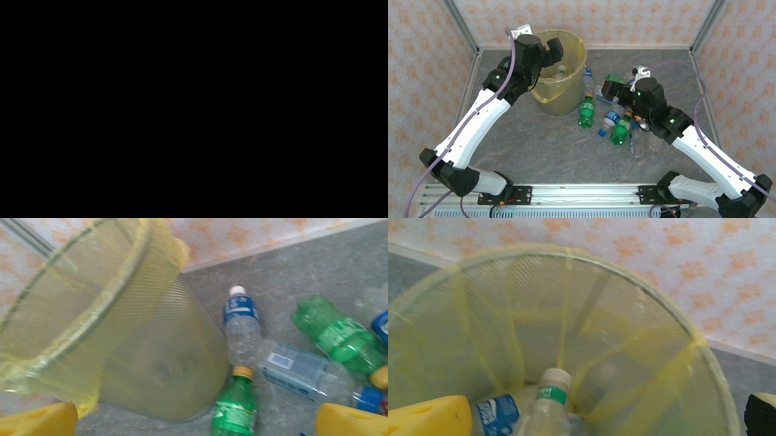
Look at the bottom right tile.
Give the horizontal offset in the image from the fingertips to the white cap at column 556, row 378. Roughly is fine.
0.07 metres left
Horizontal alignment with the blue-labelled bottle at column 496, row 418 requires moving which way, left or right?
Left
From this vantage point, how far off is the white cap at column 556, row 378? Roughly is fine.
Approx. 0.38 metres
Estimate how much forward motion is left before the fingertips draw level with the blue-labelled bottle at column 496, row 418. Roughly is fine.
Approx. 0.19 metres
What vertical jog, in the gripper frame, puts the fingertips in line with the blue-labelled bottle at column 496, row 418? Roughly is fine.
0.22 metres down
